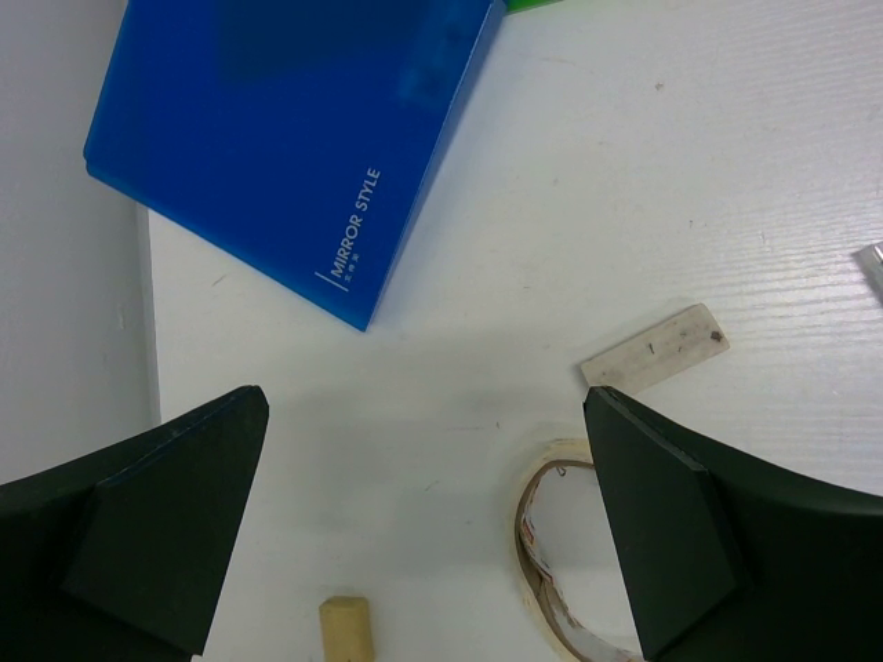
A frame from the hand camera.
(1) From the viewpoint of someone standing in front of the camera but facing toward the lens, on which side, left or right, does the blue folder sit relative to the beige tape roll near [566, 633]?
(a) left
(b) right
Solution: b
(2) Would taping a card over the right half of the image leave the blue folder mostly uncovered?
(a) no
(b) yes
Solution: b
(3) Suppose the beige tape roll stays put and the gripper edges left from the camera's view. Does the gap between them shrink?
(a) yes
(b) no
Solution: b
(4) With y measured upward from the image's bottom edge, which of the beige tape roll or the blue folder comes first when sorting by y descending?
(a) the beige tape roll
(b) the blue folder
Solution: b
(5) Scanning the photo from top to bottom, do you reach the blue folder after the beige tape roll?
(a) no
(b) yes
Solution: a
